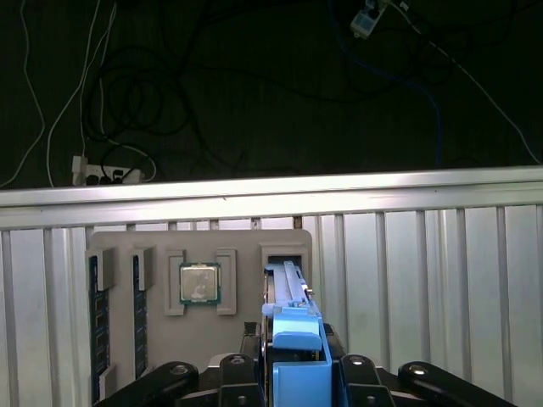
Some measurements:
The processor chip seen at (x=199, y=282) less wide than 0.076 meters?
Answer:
yes
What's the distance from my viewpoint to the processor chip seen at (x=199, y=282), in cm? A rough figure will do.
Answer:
30 centimeters
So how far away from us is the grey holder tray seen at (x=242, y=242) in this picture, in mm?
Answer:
314 millimeters
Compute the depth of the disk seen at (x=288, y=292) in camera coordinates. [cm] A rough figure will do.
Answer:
18 centimeters
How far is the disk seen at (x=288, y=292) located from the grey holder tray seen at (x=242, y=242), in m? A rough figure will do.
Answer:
0.14 meters
